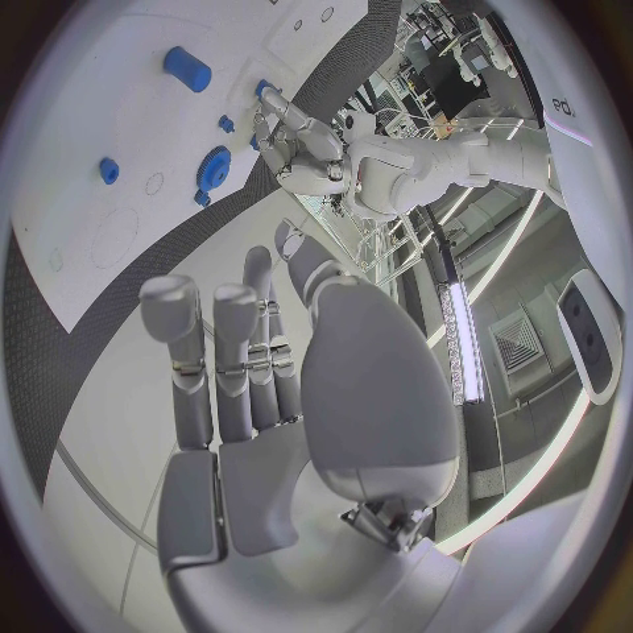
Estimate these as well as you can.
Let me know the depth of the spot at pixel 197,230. Approximately 326 mm
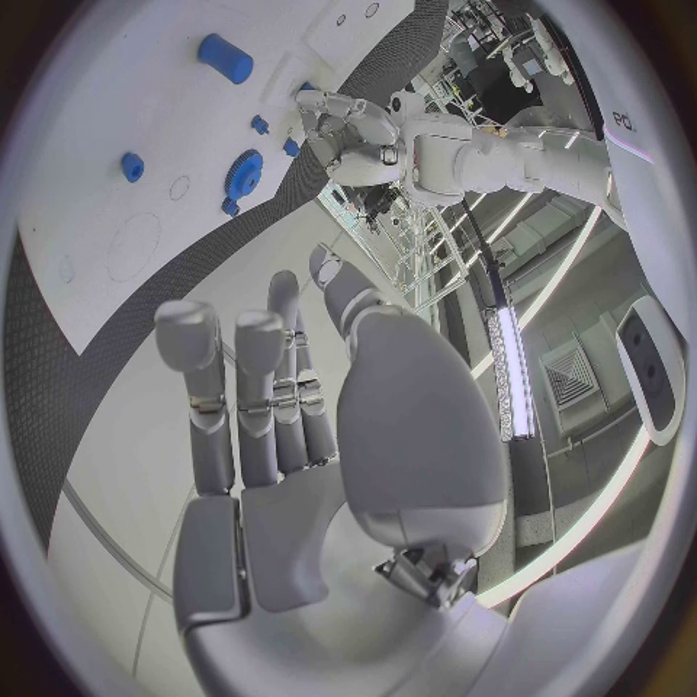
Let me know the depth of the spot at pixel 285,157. Approximately 283 mm
